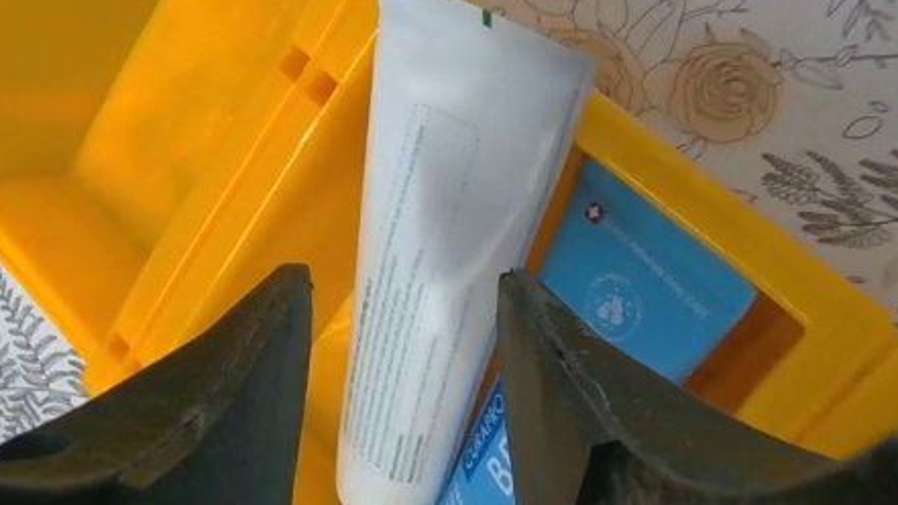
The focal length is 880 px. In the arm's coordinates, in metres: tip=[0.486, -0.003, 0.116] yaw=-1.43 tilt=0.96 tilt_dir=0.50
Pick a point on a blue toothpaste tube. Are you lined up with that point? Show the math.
Blue toothpaste tube: pixel (636, 275)
Going straight down, the gripper lands at: (582, 241)
Error right in the image ≈ 0.030 m
Error up in the image ≈ -0.001 m
Image right, in the arm's axes = (cos(yaw), sin(yaw)) = (cos(-1.43), sin(-1.43)) = (0.140, -0.990)
Image up, in the arm's axes = (-sin(yaw), cos(yaw)) = (0.990, 0.140)
Move = error right · image right + error up · image up = 0.030 · (0.140, -0.990) + (-0.001) · (0.990, 0.140) = (0.003, -0.030) m
Target = tip + move = (0.486, -0.003) + (0.003, -0.030) = (0.489, -0.033) m
Length of the move = √(0.003² + (-0.030)²) = 0.030 m
Lined up (within 0.02 m)? 0.030 ≥ 0.02, so no
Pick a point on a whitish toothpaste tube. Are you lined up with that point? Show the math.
Whitish toothpaste tube: pixel (479, 82)
Going straight down, the gripper lands at: (582, 241)
Error right in the image ≈ 0.003 m
Error up in the image ≈ 0.037 m
Image right, in the arm's axes = (cos(yaw), sin(yaw)) = (cos(-1.43), sin(-1.43)) = (0.140, -0.990)
Image up, in the arm's axes = (-sin(yaw), cos(yaw)) = (0.990, 0.140)
Move = error right · image right + error up · image up = 0.003 · (0.140, -0.990) + 0.037 · (0.990, 0.140) = (0.037, 0.002) m
Target = tip + move = (0.486, -0.003) + (0.037, 0.002) = (0.523, -0.001) m
Length of the move = √(0.037² + 0.002²) = 0.037 m
Lined up (within 0.02 m)? 0.037 ≥ 0.02, so no
